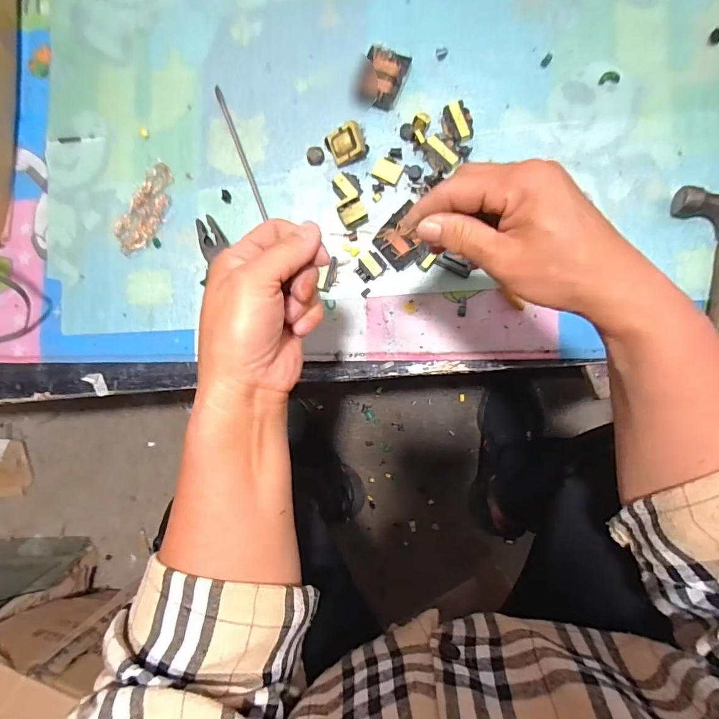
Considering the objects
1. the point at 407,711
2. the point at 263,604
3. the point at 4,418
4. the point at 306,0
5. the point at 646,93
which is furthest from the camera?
the point at 4,418

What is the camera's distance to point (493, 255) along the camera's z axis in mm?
237

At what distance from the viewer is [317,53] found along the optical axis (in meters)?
0.49

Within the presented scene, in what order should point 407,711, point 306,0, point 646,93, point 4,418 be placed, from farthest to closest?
point 4,418
point 306,0
point 646,93
point 407,711

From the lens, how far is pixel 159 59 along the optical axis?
1.723ft

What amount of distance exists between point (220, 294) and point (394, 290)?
276 mm

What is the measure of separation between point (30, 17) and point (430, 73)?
1.766 ft

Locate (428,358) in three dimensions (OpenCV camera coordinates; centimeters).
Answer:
(7.6, -0.2, 47.5)

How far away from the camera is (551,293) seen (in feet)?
0.76

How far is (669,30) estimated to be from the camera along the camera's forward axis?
17.62 inches

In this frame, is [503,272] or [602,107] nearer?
[503,272]

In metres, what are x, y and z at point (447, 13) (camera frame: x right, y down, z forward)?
(0.099, -0.391, 0.475)

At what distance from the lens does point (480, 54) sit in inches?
18.51

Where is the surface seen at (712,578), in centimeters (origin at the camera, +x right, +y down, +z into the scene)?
(18.3, 11.3, 22.8)

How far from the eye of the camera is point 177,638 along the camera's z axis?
0.24 metres

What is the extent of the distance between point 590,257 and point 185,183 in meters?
0.47

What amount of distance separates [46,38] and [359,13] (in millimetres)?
418

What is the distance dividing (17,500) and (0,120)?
717 mm

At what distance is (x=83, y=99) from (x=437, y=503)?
2.605 ft

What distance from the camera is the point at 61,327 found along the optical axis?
1.719 feet

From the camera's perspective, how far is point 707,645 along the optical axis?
0.763 feet

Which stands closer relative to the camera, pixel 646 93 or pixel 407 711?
pixel 407 711

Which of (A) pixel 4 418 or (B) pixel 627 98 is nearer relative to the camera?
(B) pixel 627 98
